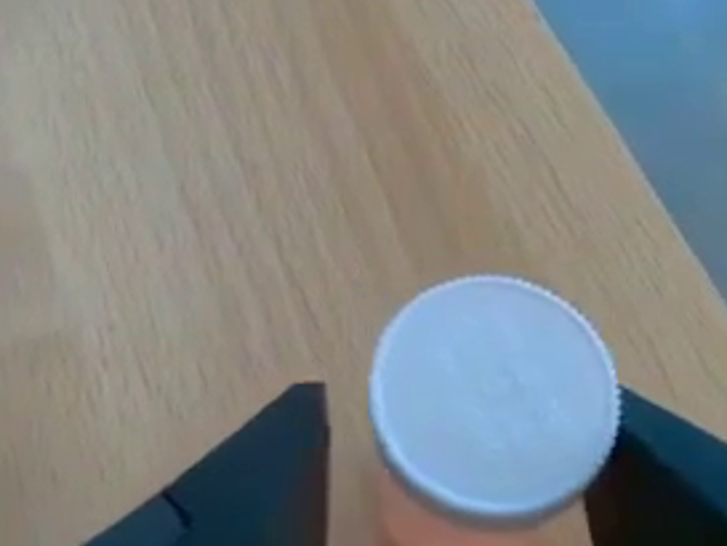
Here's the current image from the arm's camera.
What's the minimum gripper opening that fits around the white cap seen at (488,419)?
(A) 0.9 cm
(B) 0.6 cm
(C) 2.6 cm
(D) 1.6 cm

(C)

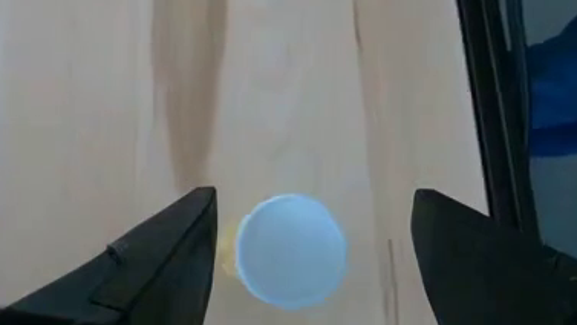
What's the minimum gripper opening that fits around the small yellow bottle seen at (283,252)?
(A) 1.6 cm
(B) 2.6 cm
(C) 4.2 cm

(B)

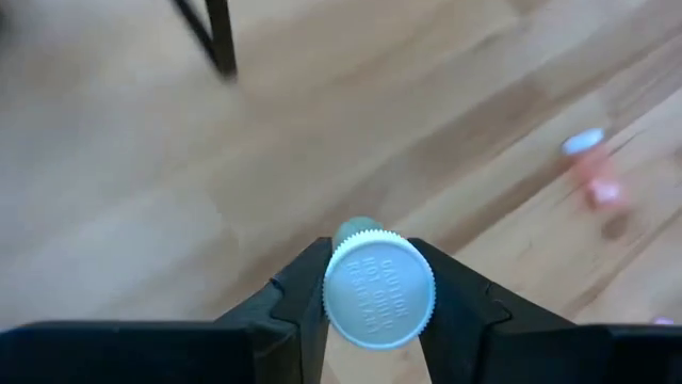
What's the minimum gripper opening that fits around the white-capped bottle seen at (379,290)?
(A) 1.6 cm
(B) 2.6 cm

(B)

